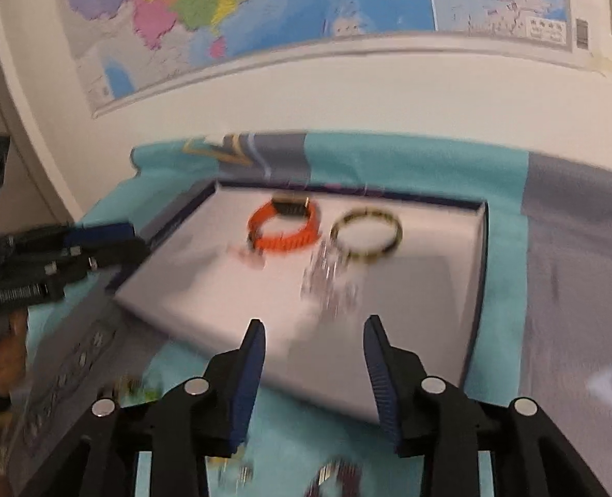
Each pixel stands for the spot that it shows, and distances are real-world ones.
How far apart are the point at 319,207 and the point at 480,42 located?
22.9 cm

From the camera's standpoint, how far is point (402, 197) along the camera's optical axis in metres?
0.26

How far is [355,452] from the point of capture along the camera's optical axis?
5.77 inches

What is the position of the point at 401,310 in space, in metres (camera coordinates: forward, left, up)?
(0.209, -0.066, -0.043)

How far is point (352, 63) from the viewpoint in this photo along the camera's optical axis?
0.29 metres

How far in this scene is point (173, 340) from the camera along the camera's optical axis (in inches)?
9.29

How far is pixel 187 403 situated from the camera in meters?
0.07

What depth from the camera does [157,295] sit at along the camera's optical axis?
0.918 feet

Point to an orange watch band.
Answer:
(282,223)

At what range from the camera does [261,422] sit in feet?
0.56

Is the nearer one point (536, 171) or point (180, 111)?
point (536, 171)

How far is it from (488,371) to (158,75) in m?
0.58

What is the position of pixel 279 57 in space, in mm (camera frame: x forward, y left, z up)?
(327, 32, 227)

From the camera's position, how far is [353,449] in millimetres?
148

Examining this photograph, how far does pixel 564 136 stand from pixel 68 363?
53.9 centimetres

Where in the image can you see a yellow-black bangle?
[366, 231]

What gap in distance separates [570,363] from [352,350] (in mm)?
149

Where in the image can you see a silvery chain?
(326, 277)

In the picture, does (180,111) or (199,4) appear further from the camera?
(180,111)

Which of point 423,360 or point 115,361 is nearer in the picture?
point 423,360
